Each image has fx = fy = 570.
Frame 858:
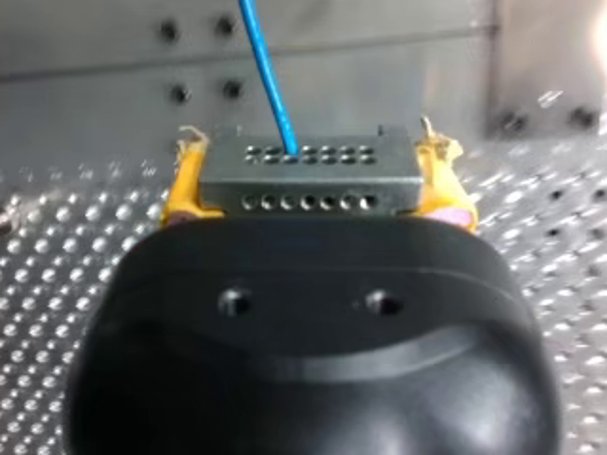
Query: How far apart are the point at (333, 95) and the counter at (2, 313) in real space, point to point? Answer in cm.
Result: My estimate is 26.8 centimetres.
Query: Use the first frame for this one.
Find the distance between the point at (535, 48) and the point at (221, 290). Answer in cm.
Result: They're about 24.0 centimetres apart.
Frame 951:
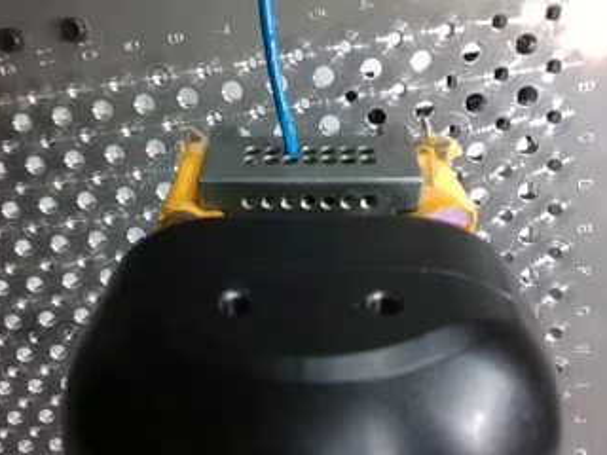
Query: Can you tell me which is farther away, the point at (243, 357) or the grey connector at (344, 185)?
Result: the grey connector at (344, 185)
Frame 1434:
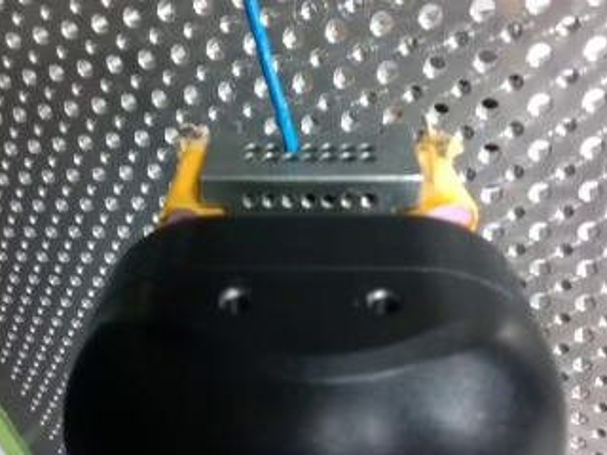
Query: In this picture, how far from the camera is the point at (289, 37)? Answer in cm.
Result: 25.6 centimetres, roughly.
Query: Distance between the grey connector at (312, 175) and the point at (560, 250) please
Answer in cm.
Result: It comes to 19.1 centimetres.
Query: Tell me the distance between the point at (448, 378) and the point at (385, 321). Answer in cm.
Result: Estimated: 1.1 centimetres.
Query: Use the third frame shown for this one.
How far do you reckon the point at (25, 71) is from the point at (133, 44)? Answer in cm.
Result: roughly 7.8 centimetres
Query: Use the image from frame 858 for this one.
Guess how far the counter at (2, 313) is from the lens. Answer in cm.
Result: It's 38.2 centimetres away.
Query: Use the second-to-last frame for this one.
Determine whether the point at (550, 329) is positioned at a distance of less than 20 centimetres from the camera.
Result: no
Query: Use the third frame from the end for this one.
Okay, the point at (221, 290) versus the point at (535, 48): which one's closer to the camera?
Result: The closer one is the point at (221, 290).
